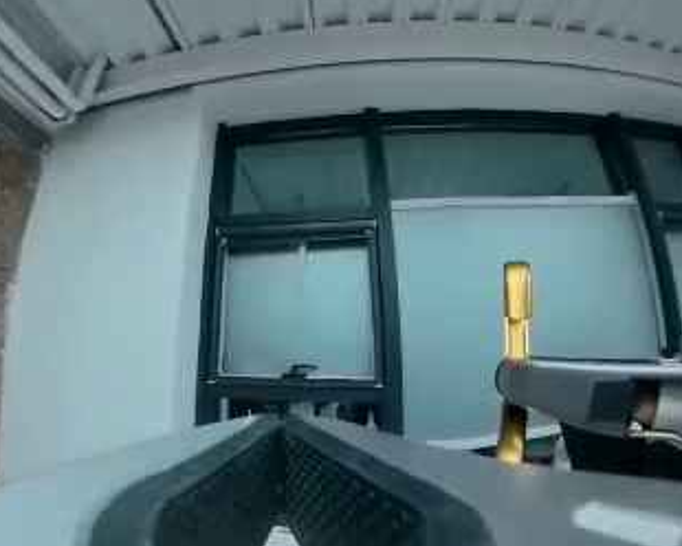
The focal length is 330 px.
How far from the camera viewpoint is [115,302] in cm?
125.6

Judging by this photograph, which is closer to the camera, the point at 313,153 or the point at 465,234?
the point at 465,234

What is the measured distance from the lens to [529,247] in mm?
1699

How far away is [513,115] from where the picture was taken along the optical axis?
185.8cm

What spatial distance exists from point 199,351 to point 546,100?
7.846 ft

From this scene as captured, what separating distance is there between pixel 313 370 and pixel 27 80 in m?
2.027

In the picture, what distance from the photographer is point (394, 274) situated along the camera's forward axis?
1542mm

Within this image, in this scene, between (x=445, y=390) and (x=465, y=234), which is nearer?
(x=445, y=390)

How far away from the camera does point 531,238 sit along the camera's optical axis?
1.714m

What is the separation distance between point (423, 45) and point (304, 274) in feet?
4.327

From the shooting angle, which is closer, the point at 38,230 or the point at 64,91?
the point at 64,91

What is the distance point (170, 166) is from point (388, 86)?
121.8 cm

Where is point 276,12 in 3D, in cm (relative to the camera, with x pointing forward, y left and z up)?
(136.7, 27.4, 131.7)

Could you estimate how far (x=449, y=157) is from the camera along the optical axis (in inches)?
72.73

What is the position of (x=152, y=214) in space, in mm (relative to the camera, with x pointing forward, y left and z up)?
(1364, 873, 273)

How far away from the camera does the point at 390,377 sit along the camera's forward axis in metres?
1.432

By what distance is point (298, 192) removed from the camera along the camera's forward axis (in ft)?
6.014

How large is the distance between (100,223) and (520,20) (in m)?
2.500

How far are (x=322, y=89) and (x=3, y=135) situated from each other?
5.873 ft

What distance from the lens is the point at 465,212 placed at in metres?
1.740

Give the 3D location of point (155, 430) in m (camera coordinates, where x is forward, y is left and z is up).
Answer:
(1.133, 0.724, -0.657)
